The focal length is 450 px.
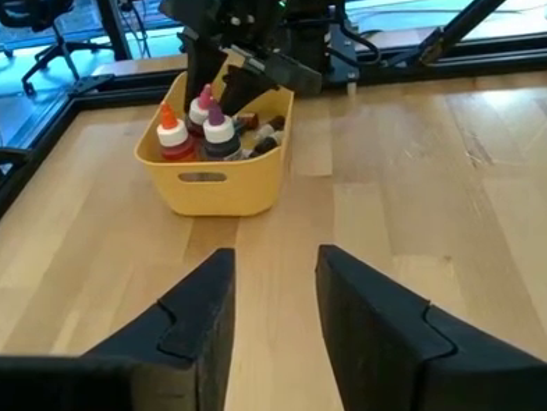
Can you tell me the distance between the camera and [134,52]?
2.292 meters

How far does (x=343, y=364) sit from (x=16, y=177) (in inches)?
21.90

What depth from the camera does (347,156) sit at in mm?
510

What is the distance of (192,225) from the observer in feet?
1.486

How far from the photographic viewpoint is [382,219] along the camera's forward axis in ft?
1.419

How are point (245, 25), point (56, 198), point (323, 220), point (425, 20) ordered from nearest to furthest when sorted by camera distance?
1. point (245, 25)
2. point (323, 220)
3. point (56, 198)
4. point (425, 20)

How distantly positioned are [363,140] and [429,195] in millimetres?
112

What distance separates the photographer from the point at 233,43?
0.397 meters

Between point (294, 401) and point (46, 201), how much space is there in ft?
1.209

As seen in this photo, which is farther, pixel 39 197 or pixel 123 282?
pixel 39 197

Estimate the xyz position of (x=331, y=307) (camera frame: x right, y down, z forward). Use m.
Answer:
(0.011, 0.020, 0.094)

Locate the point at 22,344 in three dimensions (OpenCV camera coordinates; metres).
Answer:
(-0.211, 0.118, 0.361)

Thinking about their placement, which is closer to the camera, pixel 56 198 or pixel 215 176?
pixel 215 176

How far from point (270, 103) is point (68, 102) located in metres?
0.323

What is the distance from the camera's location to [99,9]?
201.7 cm

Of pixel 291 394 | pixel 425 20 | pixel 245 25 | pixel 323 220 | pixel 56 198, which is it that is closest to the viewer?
pixel 291 394

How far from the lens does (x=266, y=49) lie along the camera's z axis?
1.339 ft

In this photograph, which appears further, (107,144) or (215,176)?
(107,144)

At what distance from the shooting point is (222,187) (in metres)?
0.417

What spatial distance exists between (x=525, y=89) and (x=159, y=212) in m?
0.458

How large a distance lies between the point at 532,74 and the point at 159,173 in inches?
19.02

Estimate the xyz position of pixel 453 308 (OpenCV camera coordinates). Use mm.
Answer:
(133, 77, 355)

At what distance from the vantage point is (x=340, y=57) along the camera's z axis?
2.007ft
